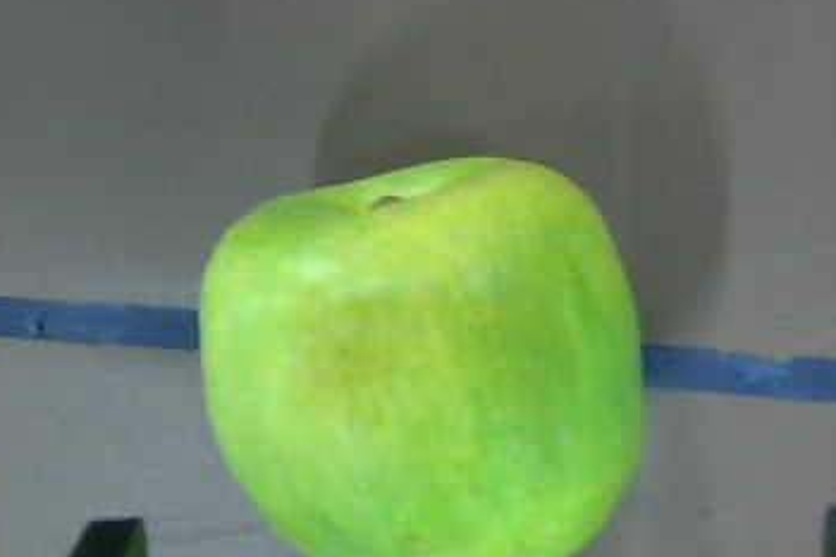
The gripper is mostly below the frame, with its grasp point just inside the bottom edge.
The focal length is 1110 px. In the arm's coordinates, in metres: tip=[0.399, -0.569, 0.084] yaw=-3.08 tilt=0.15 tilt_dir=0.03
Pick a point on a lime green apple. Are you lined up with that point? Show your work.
Lime green apple: pixel (419, 374)
Where the gripper would land: (491, 462)
Offset right in the picture ≈ -0.012 m
Offset up in the picture ≈ 0.016 m
Picture right, in the arm's axes = (cos(yaw), sin(yaw)) = (cos(-3.08), sin(-3.08)) = (-0.998, -0.062)
Picture up, in the arm's axes = (-sin(yaw), cos(yaw)) = (0.062, -0.998)
Move = offset right × picture right + offset up × picture up = -0.012 × (-0.998, -0.062) + 0.016 × (0.062, -0.998) = (0.013, -0.015) m
New position = tip + move = (0.399, -0.569) + (0.013, -0.015) = (0.412, -0.584) m
Length of the move = √(0.013² + (-0.015)²) = 0.01985 m
Lined up (within 0.02 m)? 0.01985 < 0.02, so yes
